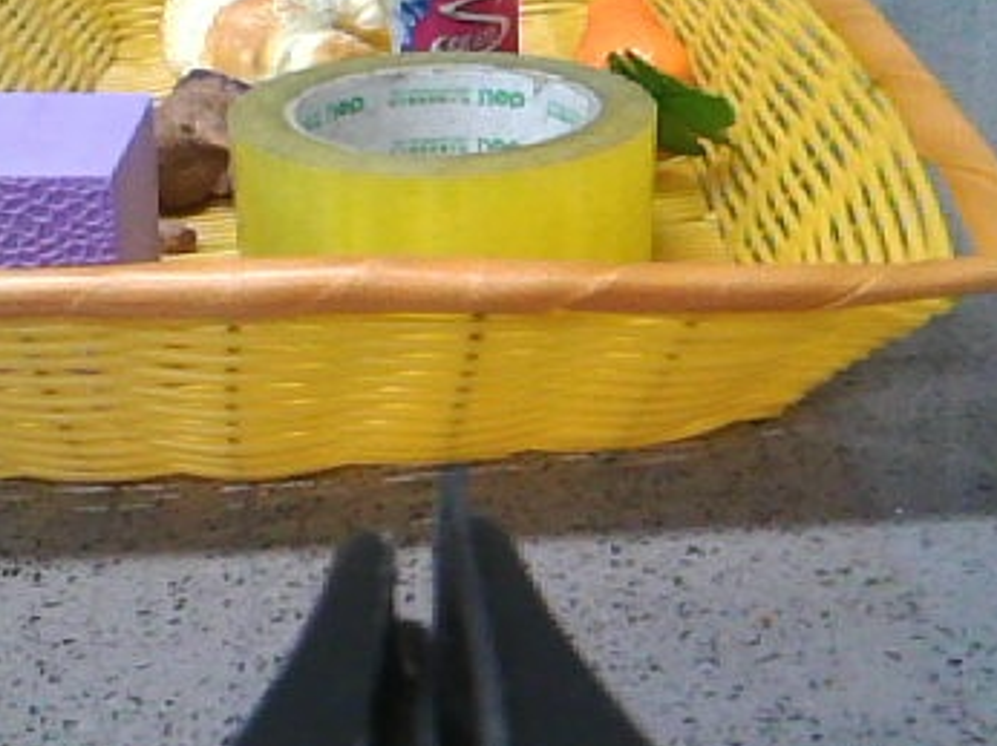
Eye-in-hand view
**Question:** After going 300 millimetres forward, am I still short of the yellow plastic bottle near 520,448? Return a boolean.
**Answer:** I don't see a yellow plastic bottle.

**Question:** Point to the yellow basket, then give the depth in mm.
**Answer:** 298,352, 268 millimetres

